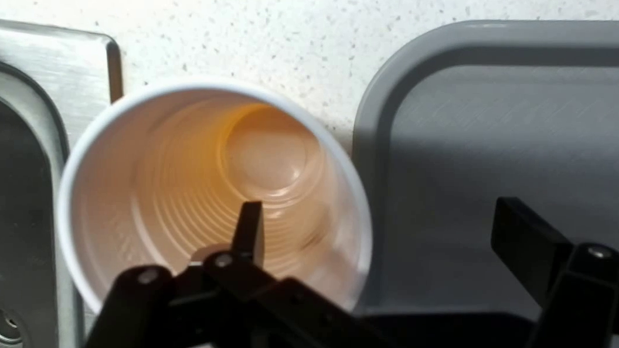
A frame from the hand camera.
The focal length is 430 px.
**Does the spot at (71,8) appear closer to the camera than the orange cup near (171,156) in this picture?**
No.

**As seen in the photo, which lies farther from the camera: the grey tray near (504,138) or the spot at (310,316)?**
The grey tray near (504,138).

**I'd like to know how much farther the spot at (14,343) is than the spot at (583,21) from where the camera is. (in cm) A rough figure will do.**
Approximately 28cm.

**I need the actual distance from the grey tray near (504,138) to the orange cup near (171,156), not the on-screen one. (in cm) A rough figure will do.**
Approximately 17cm.

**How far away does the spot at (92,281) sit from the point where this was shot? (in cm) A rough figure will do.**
Approximately 13cm.

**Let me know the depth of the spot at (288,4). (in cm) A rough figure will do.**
Approximately 22cm.

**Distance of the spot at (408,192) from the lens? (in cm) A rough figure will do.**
Approximately 24cm.

